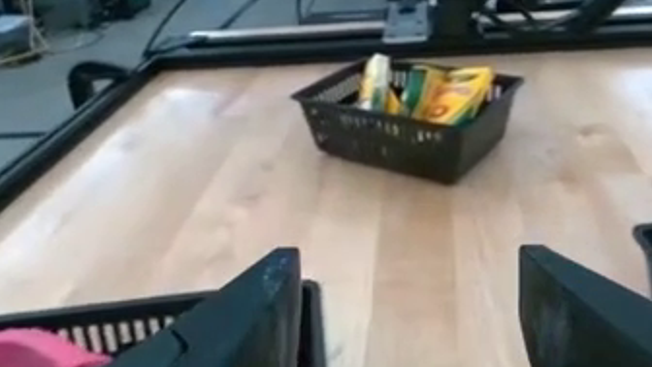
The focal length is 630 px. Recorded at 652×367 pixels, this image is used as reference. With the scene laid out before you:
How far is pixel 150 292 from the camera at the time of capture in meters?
0.393

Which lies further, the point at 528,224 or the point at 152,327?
the point at 528,224

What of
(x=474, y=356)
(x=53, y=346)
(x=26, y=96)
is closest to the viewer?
(x=53, y=346)

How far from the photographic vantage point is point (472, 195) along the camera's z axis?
44.8 centimetres

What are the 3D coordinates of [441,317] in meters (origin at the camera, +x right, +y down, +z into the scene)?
(0.063, 0.072, 0.341)

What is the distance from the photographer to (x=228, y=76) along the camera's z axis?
75.4 centimetres

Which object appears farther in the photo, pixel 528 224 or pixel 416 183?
pixel 416 183

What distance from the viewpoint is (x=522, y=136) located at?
0.521m

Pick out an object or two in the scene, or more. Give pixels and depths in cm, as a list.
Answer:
- red-tool tray [32, 356]: 26.9 cm

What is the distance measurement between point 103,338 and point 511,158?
327mm

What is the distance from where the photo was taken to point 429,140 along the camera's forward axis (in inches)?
18.03

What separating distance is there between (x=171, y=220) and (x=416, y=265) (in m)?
0.189

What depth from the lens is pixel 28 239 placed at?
46.6 cm

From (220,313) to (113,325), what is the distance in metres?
0.239

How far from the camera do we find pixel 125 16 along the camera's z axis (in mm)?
5141

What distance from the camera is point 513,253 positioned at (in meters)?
0.382

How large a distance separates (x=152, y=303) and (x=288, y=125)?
0.329m

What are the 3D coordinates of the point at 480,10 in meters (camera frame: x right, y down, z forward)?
(0.180, -0.202, 0.720)
